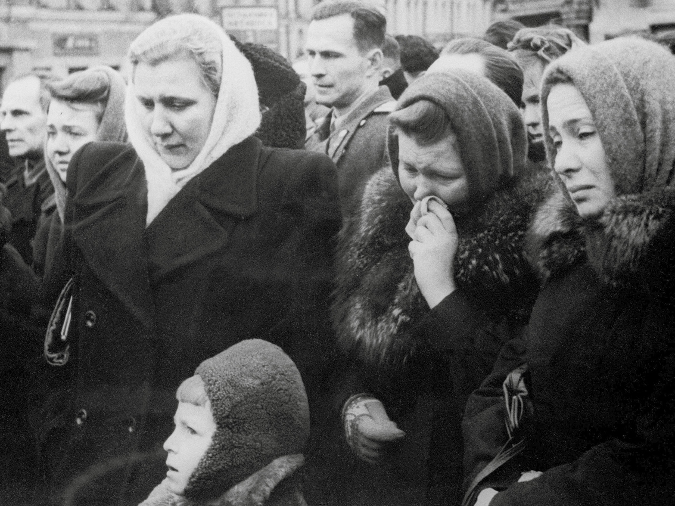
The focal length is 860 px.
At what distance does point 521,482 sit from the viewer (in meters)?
1.85

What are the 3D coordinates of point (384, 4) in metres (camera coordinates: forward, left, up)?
(3.71, -0.20, 1.07)

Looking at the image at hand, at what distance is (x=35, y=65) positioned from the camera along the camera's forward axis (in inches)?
148

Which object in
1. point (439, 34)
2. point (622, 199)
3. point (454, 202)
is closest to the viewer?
point (622, 199)

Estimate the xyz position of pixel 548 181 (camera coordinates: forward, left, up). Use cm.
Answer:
(209, -51, 17)

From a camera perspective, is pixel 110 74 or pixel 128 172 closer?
pixel 128 172

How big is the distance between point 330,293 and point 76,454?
0.89 meters

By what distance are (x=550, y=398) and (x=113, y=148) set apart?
1528 millimetres

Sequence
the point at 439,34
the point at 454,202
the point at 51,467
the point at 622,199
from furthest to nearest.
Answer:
1. the point at 439,34
2. the point at 51,467
3. the point at 454,202
4. the point at 622,199

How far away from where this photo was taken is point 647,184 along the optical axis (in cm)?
168

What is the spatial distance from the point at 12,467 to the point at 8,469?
1 centimetres

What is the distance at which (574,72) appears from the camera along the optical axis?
1.79 meters

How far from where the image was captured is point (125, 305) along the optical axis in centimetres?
240

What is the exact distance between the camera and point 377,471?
2.31 m

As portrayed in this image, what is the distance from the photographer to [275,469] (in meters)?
2.15

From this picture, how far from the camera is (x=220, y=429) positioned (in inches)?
84.1

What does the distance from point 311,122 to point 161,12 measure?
183 cm

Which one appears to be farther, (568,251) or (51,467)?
(51,467)

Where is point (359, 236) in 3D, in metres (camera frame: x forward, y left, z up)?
(2.38, -0.06, 0.05)

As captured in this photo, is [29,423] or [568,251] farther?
[29,423]

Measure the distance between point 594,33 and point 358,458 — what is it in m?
1.32

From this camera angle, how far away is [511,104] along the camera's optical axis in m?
2.19

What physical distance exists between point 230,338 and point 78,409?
0.54 m
